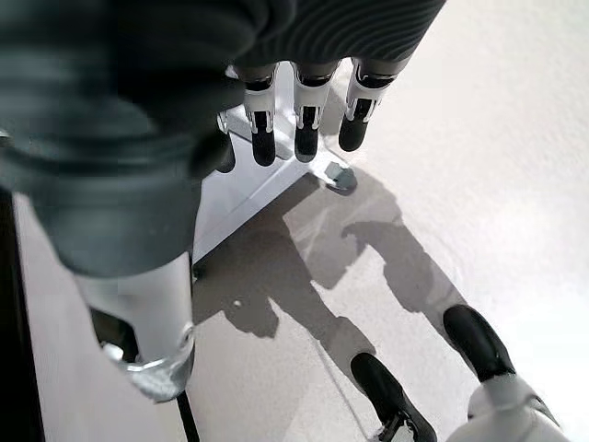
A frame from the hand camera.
What's the z-distance of the cart caster at (332,175) from the camera?
[A] 115.0 cm
[B] 13.9 cm
[C] 56.9 cm
[D] 28.1 cm
Answer: [C]
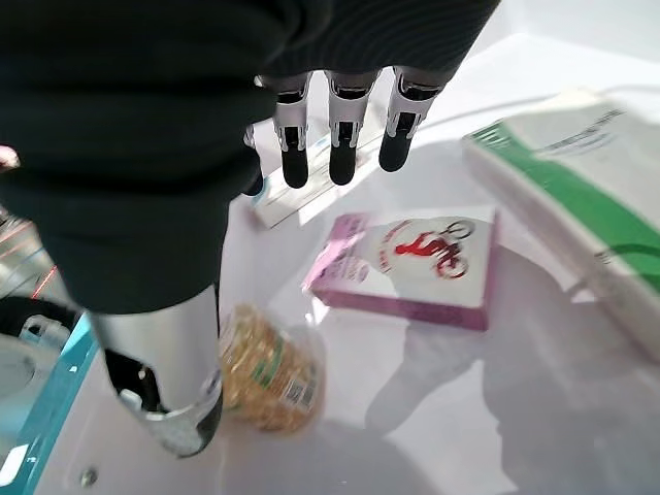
What's the z-distance of the surface at (122,66) from the camera?
[A] 4.1 cm
[B] 2.4 cm
Answer: [A]
